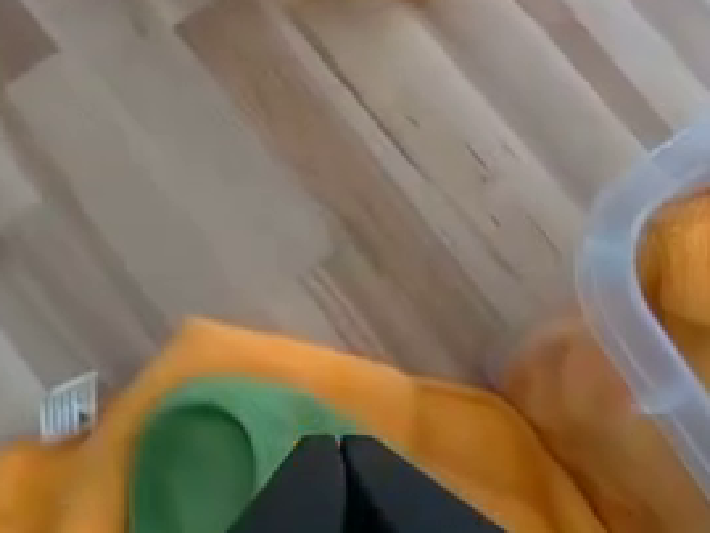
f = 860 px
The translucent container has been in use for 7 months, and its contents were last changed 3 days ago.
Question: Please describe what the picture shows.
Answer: The picture shows a green item on an orange cloth beside a translucent plastic container with orange contents, on a wood-patterned surface, with dark gripper tips at the lower edge.

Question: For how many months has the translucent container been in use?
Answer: The translucent container has been in use for 7 months.

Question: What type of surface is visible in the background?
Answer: A wood-patterned floor or surface.

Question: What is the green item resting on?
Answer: The green item is resting on an orange cloth.

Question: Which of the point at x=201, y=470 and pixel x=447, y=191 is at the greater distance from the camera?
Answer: It's pixel x=447, y=191.

